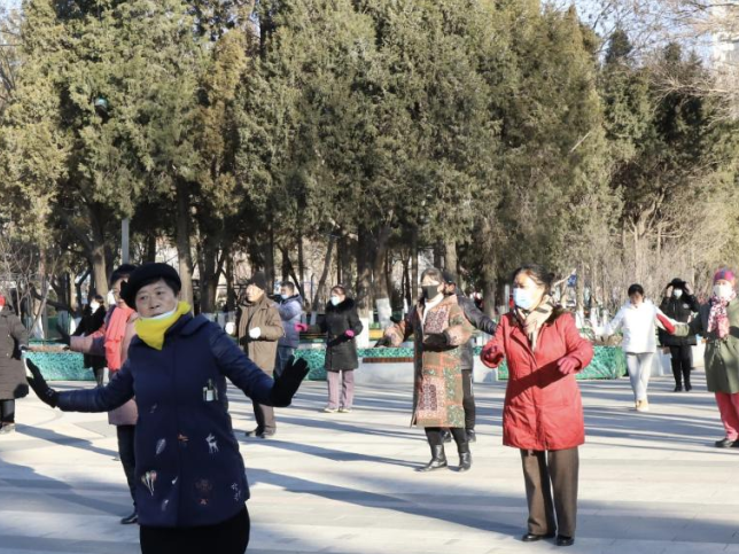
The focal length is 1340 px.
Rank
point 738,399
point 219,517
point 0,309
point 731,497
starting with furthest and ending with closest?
1. point 0,309
2. point 738,399
3. point 731,497
4. point 219,517

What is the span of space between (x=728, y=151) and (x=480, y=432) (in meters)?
29.1

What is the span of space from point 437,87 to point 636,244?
8.35 meters

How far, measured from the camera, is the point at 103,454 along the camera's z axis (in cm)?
1305

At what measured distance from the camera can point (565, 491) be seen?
25.5 feet

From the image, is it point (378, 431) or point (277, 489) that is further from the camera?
point (378, 431)

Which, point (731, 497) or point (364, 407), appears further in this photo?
point (364, 407)

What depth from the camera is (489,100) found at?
34589mm

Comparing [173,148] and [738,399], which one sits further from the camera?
[173,148]

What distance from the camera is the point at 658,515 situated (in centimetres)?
879

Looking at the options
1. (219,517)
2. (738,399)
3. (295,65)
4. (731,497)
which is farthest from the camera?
(295,65)

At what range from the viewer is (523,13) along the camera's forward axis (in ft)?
121

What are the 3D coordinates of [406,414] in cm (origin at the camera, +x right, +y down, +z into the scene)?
(46, 170, 1655)

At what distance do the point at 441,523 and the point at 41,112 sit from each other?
30255 millimetres

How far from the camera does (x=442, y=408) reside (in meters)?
10.8

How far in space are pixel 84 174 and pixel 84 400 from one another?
105 feet

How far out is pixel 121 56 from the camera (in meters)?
37.2

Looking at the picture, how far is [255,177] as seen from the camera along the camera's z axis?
35028 mm

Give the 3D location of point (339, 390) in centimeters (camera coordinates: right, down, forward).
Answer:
(-39, 145, 1711)

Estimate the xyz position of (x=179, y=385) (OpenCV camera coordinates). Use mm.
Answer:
(-758, 435, 5320)

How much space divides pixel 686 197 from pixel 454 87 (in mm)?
10973

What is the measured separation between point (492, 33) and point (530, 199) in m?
4.38

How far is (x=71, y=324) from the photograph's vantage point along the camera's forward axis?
90.1 ft
